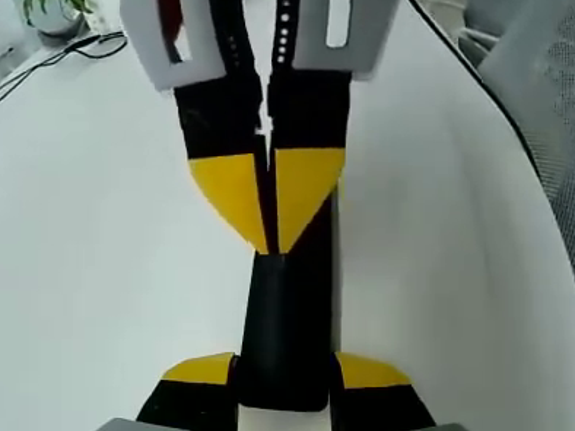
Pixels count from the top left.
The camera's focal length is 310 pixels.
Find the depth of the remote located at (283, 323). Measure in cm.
13
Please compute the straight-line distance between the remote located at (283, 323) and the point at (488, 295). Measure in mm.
110
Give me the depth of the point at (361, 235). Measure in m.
0.17
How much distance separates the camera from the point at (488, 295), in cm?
14
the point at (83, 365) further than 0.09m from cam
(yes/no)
yes
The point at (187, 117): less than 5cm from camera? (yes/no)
no
